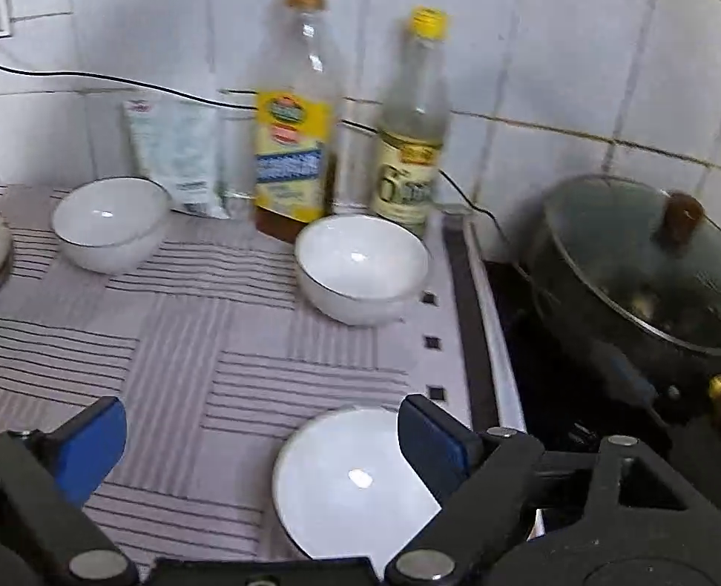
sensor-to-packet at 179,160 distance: 20.9 inches
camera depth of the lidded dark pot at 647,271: 17.2 inches
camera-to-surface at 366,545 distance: 13.0 inches
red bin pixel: no red bin visible
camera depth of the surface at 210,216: 22.8 inches
